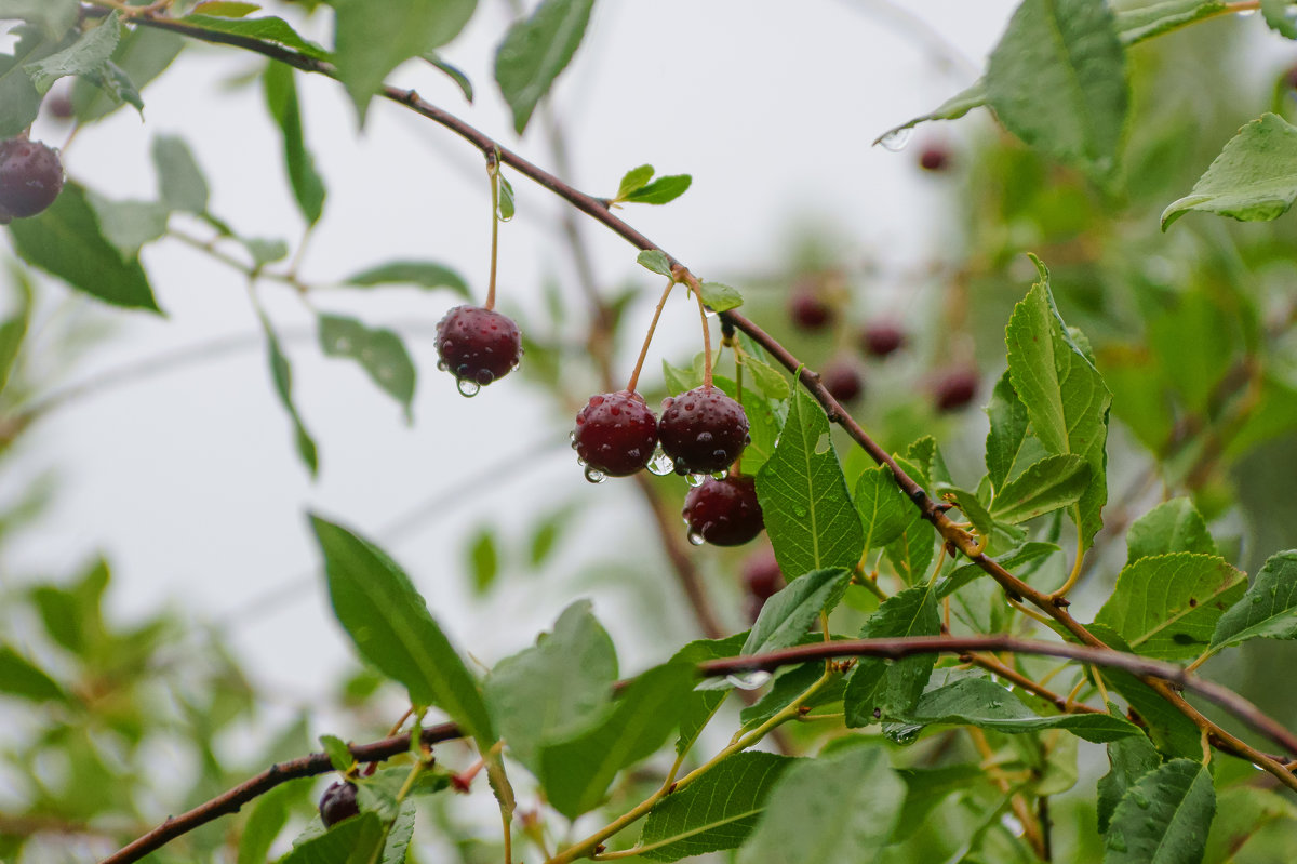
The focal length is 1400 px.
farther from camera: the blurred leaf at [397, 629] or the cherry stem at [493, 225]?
The cherry stem
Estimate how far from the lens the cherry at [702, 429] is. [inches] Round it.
~11 inches
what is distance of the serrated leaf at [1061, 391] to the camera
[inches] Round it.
~10 inches
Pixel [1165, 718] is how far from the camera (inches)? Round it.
~10 inches
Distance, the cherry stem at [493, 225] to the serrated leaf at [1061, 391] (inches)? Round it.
~5 inches
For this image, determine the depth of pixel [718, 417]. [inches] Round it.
~11 inches
